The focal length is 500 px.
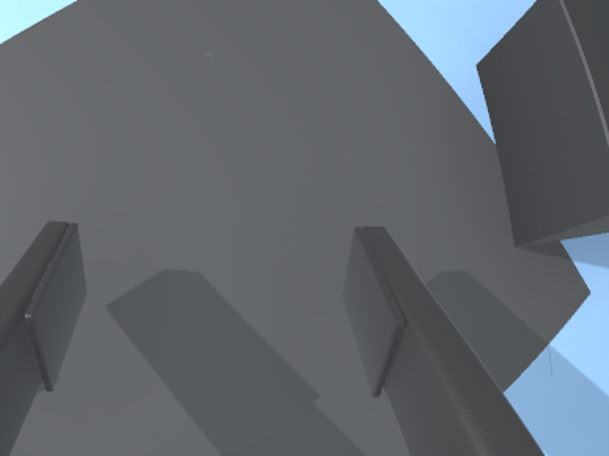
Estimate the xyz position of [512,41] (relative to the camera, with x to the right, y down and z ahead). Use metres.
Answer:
(0.076, -0.062, 0.160)

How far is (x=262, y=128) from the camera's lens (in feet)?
0.532

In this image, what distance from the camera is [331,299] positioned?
15.6cm

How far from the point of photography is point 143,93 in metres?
0.156

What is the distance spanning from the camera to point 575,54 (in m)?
0.131

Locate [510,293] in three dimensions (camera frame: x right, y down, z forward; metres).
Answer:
(0.074, 0.024, 0.170)

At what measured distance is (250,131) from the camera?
0.529 ft

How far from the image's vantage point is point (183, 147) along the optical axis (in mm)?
155

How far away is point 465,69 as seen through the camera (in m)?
0.185

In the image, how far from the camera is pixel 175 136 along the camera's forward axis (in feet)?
0.510

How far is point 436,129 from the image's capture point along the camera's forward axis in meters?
0.176

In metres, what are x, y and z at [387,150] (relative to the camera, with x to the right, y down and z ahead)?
(0.029, -0.026, 0.170)
